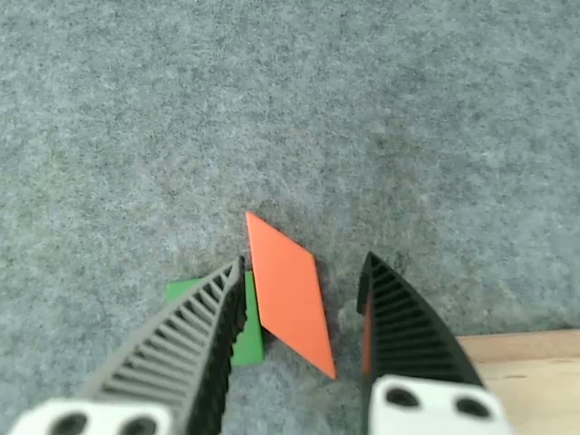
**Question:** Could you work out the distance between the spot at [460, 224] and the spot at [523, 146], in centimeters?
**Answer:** 5.1 cm

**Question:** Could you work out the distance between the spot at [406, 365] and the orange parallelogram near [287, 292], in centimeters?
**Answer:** 8.0 cm

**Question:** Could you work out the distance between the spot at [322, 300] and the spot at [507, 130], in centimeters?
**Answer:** 12.2 cm

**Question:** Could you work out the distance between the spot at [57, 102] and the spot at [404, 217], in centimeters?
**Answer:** 17.0 cm

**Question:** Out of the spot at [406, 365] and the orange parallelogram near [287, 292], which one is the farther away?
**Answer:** The orange parallelogram near [287, 292]

